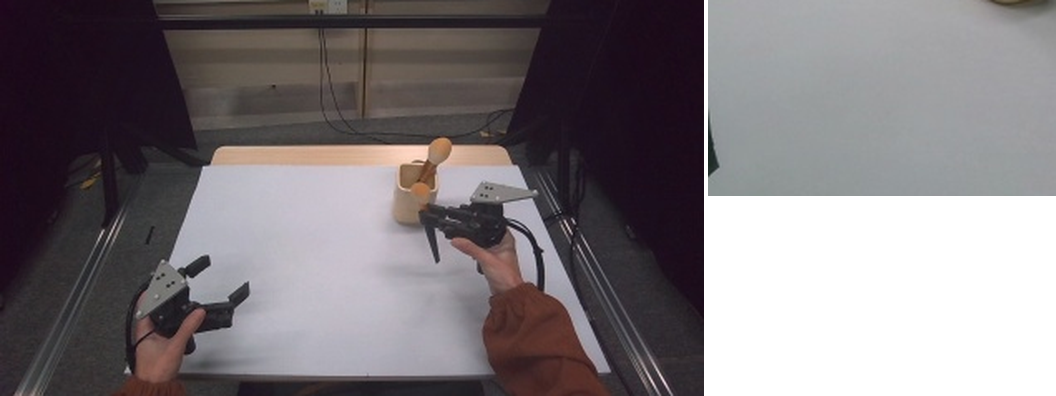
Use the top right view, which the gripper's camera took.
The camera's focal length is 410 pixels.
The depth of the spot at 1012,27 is 39.5 cm.
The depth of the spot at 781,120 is 26.4 cm.
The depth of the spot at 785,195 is 21.7 cm.
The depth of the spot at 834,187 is 22.4 cm.
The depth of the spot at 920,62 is 33.2 cm.
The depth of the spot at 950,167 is 24.2 cm.
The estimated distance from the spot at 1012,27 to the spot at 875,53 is 14.6 cm.
